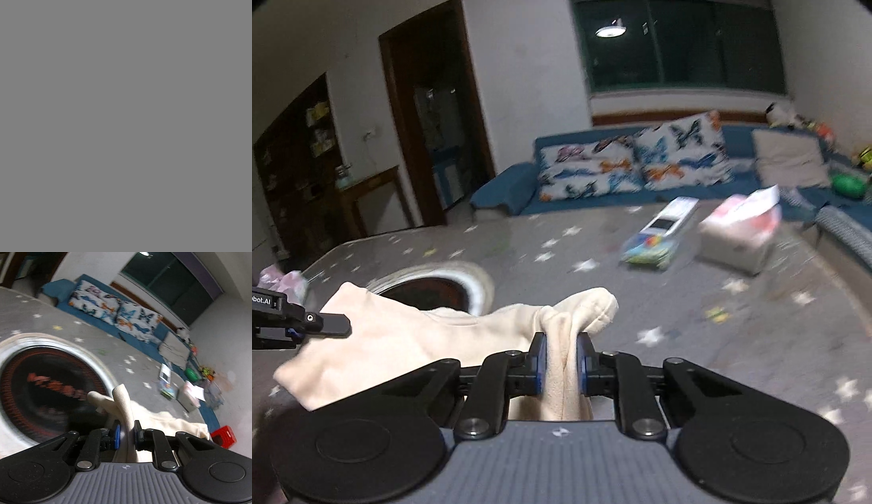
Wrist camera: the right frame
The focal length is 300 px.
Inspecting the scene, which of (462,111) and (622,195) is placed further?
(462,111)

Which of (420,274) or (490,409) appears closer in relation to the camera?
(490,409)

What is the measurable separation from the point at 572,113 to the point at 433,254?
178.9 cm

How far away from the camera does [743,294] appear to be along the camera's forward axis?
28.0cm

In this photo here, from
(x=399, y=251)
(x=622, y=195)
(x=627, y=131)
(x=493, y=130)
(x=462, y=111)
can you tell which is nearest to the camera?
(x=399, y=251)

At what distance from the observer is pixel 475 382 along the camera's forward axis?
74 millimetres

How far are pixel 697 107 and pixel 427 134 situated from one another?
10.573 ft

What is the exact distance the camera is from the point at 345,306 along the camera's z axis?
0.690ft

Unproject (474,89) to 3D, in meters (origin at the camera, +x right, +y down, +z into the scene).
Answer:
(-0.666, -1.248, 1.950)

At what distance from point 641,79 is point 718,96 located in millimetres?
720

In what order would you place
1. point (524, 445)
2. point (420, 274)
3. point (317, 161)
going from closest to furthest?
point (524, 445)
point (420, 274)
point (317, 161)

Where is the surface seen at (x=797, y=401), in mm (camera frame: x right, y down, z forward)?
(183, 112, 152)

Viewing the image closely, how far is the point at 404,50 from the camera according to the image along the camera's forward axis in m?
2.005

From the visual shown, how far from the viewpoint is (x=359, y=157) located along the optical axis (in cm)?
230.8

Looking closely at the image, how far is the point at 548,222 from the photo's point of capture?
1.827ft

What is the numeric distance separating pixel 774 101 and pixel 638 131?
1616 mm

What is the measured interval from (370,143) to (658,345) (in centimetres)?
298.6

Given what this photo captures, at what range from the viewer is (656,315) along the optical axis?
11.11 inches

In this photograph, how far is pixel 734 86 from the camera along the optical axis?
2.161 meters

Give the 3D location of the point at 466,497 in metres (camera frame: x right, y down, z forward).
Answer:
(-0.016, 0.040, 0.034)

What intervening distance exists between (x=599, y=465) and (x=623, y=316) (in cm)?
25.2

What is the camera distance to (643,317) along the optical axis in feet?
0.927
